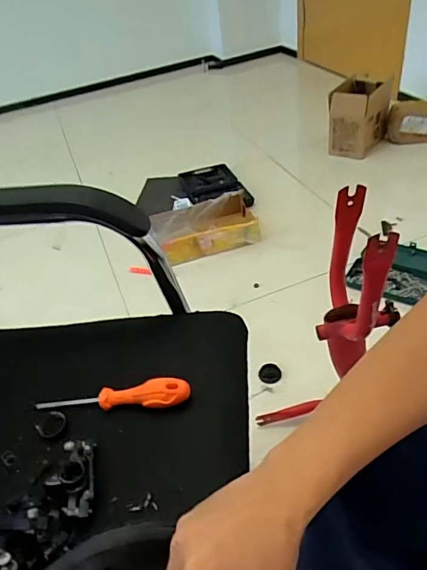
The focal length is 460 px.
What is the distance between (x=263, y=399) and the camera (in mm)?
1052

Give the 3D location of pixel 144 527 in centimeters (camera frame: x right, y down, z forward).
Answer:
(-5.4, 19.0, 35.8)

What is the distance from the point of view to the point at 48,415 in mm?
539

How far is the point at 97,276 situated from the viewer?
1.702 meters

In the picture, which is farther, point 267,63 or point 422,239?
point 267,63

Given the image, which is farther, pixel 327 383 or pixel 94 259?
pixel 94 259

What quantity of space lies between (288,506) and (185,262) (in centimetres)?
114.6

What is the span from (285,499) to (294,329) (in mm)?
972

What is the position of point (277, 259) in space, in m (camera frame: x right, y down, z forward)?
(0.206, -0.083, 1.467)

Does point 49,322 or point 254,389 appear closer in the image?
point 254,389

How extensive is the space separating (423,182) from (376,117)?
36.0 centimetres

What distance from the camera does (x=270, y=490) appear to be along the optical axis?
32.1 cm

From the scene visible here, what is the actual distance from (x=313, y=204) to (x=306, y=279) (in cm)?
48.7

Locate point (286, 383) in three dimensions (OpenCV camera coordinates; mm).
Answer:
(173, 233, 1074)

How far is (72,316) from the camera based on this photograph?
1.830 m

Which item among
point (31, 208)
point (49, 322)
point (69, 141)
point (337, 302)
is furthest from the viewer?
point (69, 141)

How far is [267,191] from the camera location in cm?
168.9

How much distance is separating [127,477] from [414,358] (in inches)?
12.23

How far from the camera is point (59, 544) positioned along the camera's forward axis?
1.316 ft

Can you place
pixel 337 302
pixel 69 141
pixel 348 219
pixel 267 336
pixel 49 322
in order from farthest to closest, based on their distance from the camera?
pixel 69 141 → pixel 49 322 → pixel 267 336 → pixel 337 302 → pixel 348 219

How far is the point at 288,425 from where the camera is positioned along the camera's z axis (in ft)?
3.232

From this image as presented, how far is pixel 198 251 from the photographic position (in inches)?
57.83

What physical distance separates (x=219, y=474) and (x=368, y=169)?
152.2cm
